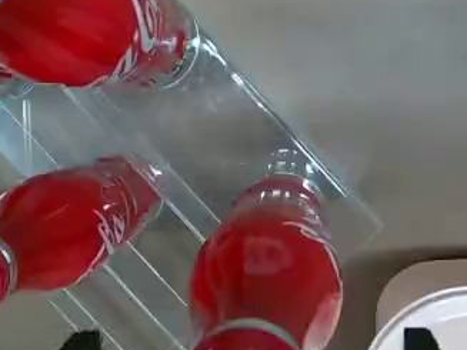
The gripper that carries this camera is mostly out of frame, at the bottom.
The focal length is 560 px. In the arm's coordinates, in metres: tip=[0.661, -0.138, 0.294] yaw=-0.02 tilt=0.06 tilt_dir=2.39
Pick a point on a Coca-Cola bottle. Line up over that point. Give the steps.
Coca-Cola bottle: pixel (257, 326)
Going straight down, the gripper lands at: (257, 336)
Offset right in the picture ≈ 0.004 m
Offset up in the picture ≈ 0.016 m
Picture right, in the arm's axes = (cos(yaw), sin(yaw)) = (cos(-0.02), sin(-0.02)) = (1.000, -0.020)
Picture up, in the arm's axes = (-sin(yaw), cos(yaw)) = (0.020, 1.000)
Move = offset right × picture right + offset up × picture up = 0.004 × (1.000, -0.020) + 0.016 × (0.020, 1.000) = (0.004, 0.016) m
Goal = tip + move = (0.661, -0.138) + (0.004, 0.016) = (0.665, -0.122) m
Distance to move = √(0.004² + 0.016²) = 0.016 m
Lined up before moving (within 0.02 m)? 0.016 < 0.02, so yes
